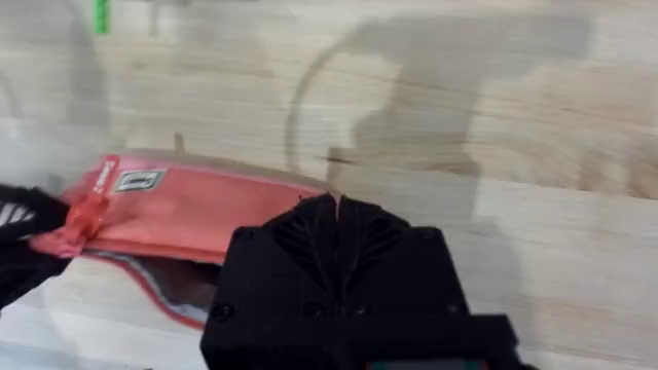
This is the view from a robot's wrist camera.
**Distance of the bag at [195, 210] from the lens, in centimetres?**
approximately 24.7 centimetres

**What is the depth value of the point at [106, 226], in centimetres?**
approximately 23.9 centimetres

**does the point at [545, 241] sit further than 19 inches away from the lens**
no

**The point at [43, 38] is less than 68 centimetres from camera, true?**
yes

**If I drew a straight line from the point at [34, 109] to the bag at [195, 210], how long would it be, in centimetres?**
approximately 19.6 centimetres

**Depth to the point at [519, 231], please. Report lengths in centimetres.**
approximately 29.1 centimetres

